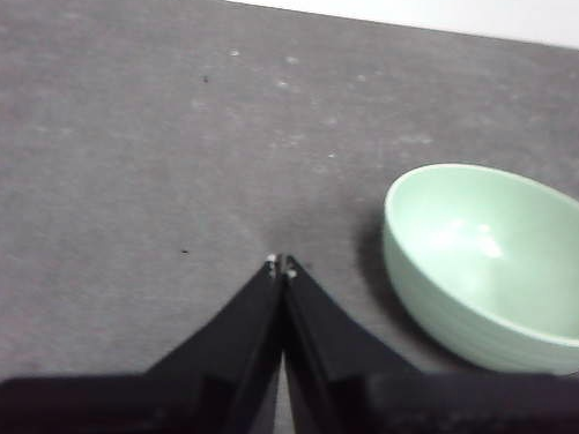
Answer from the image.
Input: Which direction and how far sideways to align the fingertips with the green bowl at pixel x=507, y=270?
Output: right 14.2 cm
Input: How far should I advance the hand so its fingertips are level with the green bowl at pixel x=507, y=270?
Output: 17.2 cm
